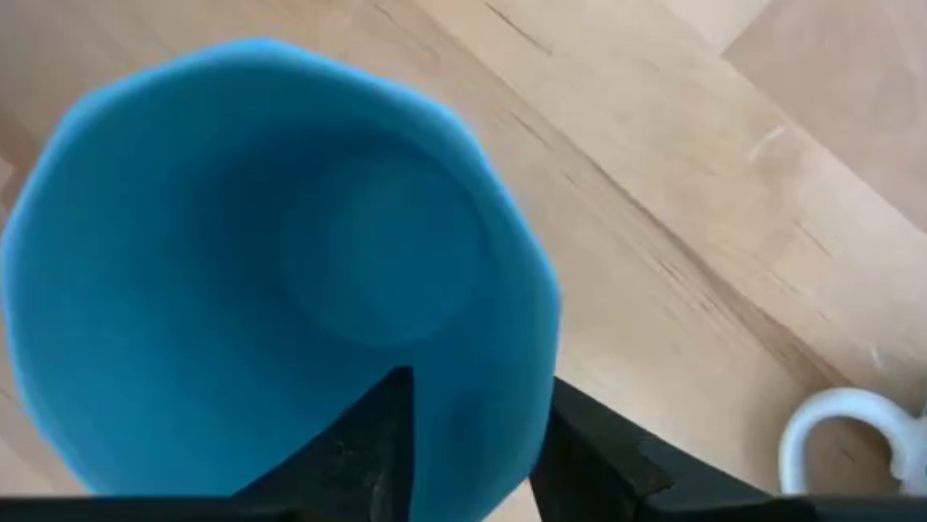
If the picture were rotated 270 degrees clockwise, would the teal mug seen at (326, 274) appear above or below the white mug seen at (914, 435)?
Below
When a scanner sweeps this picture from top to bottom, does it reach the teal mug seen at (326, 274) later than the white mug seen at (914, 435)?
No
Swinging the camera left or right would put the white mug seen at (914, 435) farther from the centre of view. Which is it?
Left
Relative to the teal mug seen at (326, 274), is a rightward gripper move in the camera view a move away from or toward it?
Away from
